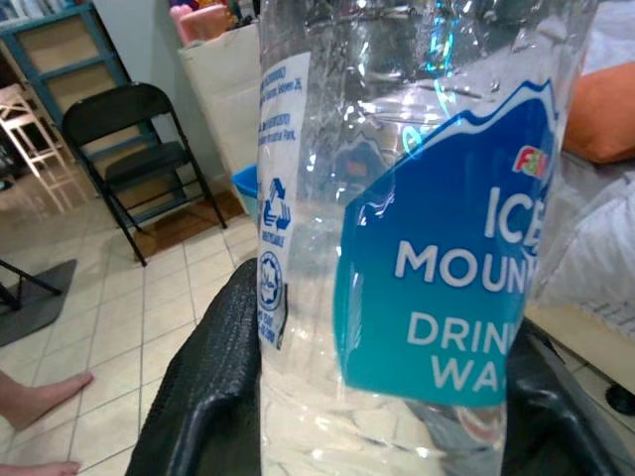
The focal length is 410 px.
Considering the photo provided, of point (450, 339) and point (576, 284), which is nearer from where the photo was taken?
point (450, 339)

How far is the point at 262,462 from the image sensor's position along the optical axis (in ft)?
0.213

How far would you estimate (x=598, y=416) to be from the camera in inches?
2.37

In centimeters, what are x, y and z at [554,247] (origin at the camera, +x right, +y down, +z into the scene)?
(37.5, 1.6, 65.1)

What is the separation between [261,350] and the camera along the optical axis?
6.5 cm

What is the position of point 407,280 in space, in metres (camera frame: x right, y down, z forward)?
(0.012, 0.006, 0.058)

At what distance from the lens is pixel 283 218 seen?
0.209ft

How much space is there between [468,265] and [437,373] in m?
0.017

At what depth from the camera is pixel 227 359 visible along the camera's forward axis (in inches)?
2.39

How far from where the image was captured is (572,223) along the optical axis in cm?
64.3

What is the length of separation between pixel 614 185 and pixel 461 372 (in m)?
0.682

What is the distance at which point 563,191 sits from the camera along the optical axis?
67.4cm

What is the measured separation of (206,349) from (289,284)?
16 millimetres

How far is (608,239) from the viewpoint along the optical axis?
53.8 cm

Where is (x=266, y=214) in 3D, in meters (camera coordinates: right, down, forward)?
(-0.009, -0.004, 0.066)

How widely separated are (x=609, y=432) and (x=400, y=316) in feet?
0.113

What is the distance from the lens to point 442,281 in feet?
0.190

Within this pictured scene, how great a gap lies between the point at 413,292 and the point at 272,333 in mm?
23

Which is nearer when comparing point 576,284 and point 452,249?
point 452,249
